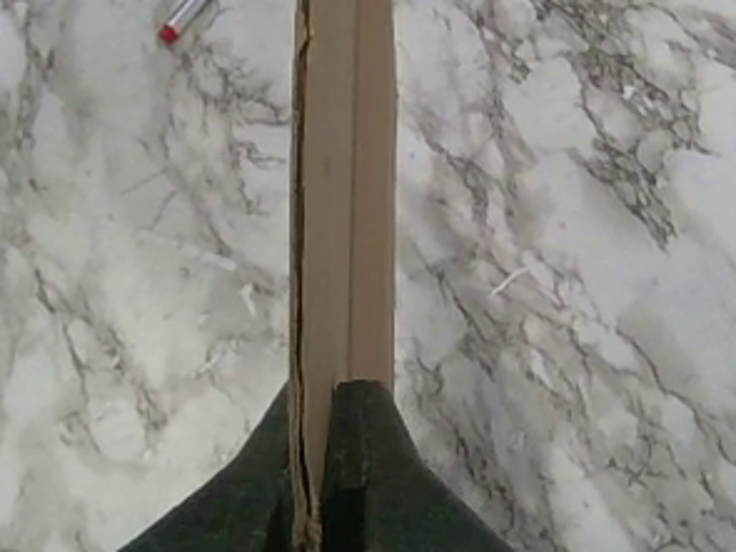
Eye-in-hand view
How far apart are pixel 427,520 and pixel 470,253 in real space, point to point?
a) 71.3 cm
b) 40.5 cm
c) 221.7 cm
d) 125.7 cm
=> b) 40.5 cm
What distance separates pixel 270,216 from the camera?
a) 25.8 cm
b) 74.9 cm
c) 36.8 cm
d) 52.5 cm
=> d) 52.5 cm
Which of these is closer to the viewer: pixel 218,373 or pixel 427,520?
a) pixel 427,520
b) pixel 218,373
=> a) pixel 427,520
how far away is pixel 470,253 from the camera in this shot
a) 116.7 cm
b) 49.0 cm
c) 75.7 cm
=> b) 49.0 cm
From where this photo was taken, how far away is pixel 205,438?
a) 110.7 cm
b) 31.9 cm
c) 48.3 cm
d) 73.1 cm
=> c) 48.3 cm
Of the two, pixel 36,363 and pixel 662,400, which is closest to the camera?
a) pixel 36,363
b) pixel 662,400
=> b) pixel 662,400
